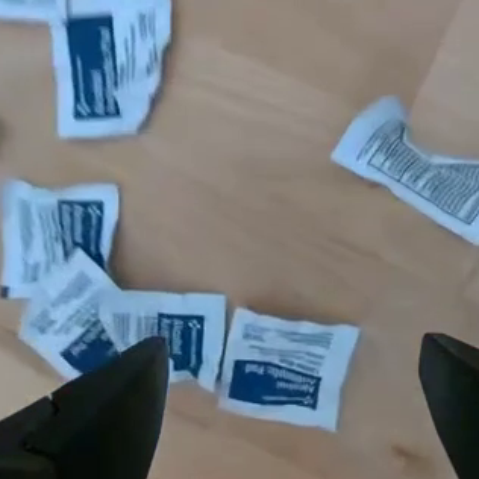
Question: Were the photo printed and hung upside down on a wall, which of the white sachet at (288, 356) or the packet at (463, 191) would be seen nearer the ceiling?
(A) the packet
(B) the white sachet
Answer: B

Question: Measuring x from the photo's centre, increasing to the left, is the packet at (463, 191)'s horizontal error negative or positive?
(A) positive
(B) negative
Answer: B

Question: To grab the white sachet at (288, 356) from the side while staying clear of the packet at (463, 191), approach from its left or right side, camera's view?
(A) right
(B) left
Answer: B

